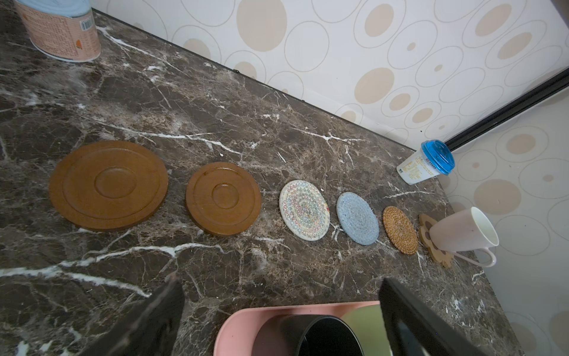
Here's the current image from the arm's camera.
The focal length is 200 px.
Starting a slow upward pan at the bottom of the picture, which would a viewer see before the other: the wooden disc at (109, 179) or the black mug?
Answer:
the black mug
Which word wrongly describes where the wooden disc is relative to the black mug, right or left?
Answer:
right
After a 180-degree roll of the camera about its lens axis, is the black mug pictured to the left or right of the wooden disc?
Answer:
left
